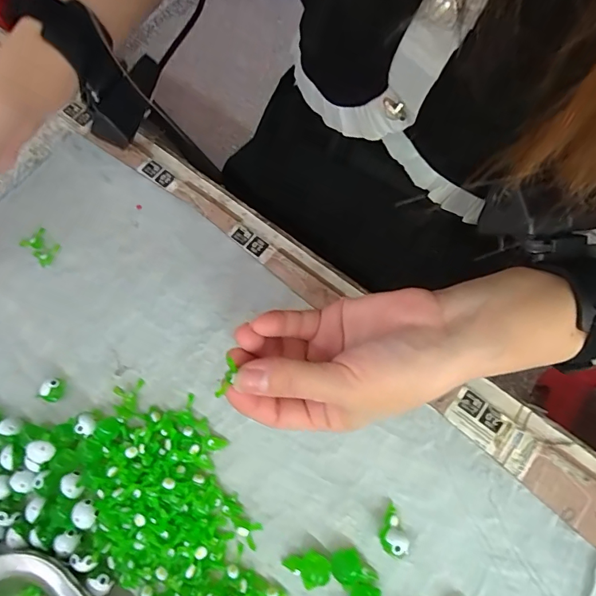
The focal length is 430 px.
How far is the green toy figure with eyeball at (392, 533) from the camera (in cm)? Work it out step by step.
Endpoints: (386, 506), (407, 555)
True span ~ 3.0 cm
Span in pixels = sqrt((407 - 386)**2 + (555 - 506)**2) = 53 px
Distance = focal length * true span / span in pixels = 430 * 3.0 / 53 = 24.3 cm
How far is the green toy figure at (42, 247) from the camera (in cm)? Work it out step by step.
Endpoints: (24, 238), (51, 264)
True span ~ 2.8 cm
Span in pixels = sqrt((51 - 24)**2 + (264 - 238)**2) = 37 px
Distance = focal length * true span / span in pixels = 430 * 2.8 / 37 = 32.5 cm
